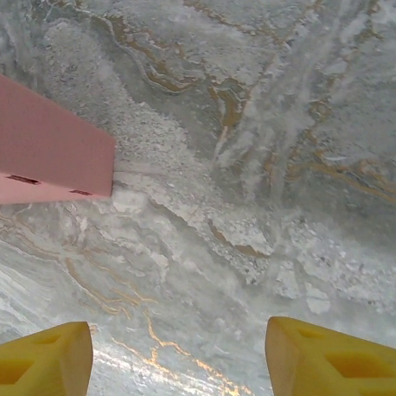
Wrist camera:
forward reach from the jaw tips to the paper box at (1, 138) - 70 millimetres
sideways and up-down end effector shift to the paper box at (1, 138) - left by 73 millimetres, up by 38 millimetres
